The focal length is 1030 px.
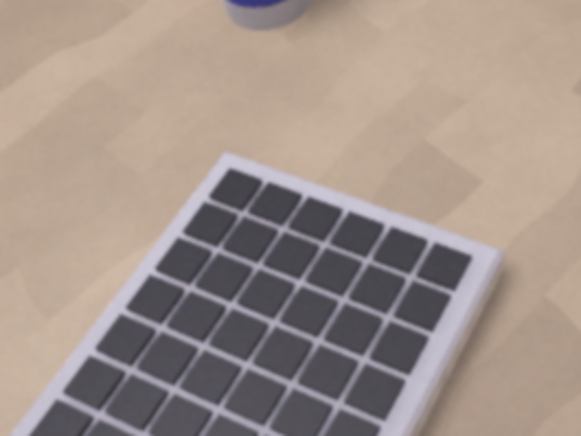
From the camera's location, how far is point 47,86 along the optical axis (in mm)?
509

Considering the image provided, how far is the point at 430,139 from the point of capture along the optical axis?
1.475ft

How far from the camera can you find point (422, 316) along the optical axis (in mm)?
379

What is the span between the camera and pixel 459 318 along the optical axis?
0.379m

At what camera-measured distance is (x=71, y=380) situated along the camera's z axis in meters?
0.392

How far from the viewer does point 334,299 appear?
39.1cm
